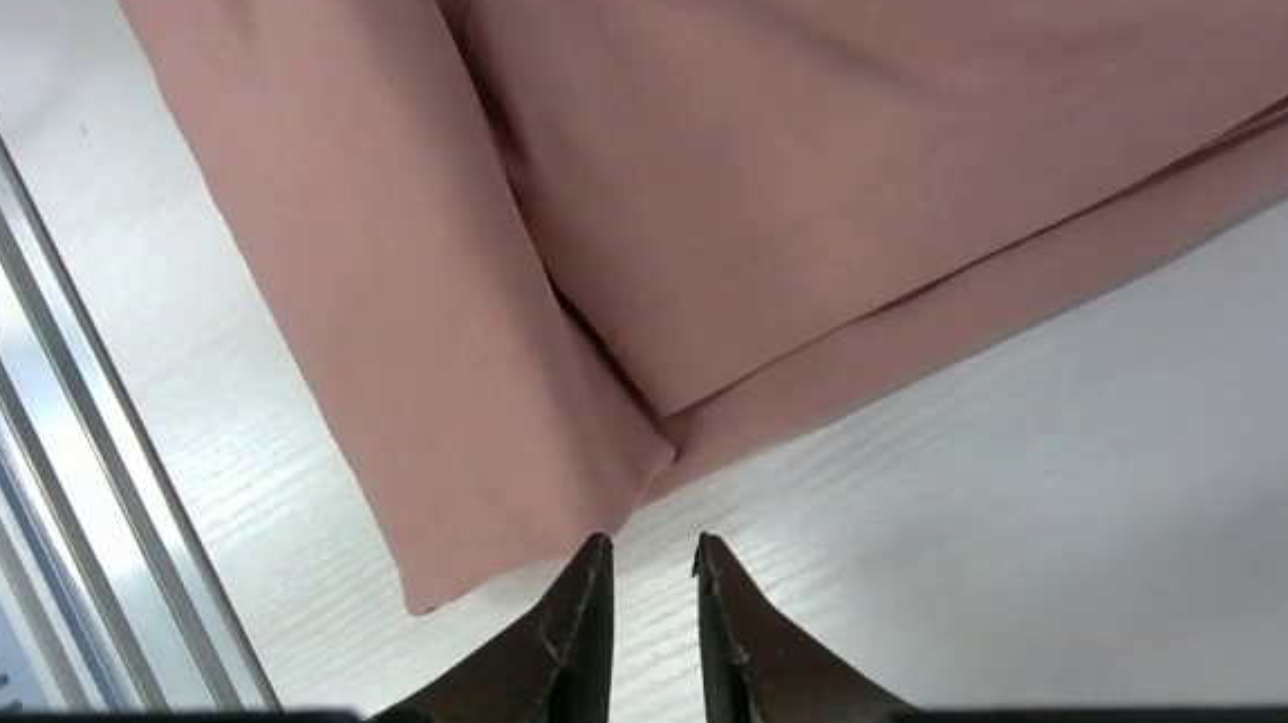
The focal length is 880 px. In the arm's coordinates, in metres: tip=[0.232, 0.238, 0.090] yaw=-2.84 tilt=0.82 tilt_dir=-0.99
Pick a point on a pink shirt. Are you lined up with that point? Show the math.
Pink shirt: at (847, 168)
Where the gripper would land if it went straight down: (750, 484)
Offset right in the picture ≈ 0.026 m
Offset up in the picture ≈ 0.080 m
Picture right, in the arm's axes = (cos(yaw), sin(yaw)) = (cos(-2.84), sin(-2.84)) = (-0.955, -0.297)
Picture up, in the arm's axes = (-sin(yaw), cos(yaw)) = (0.297, -0.955)
Move = offset right × picture right + offset up × picture up = 0.026 × (-0.955, -0.297) + 0.080 × (0.297, -0.955) = (-0.001, -0.084) m
Goal = tip + move = (0.232, 0.238) + (-0.001, -0.084) = (0.231, 0.154) m
Length of the move = √((-0.001)² + (-0.084)²) = 0.084 m
Lined up (within 0.02 m)? 0.084 ≥ 0.02, so no
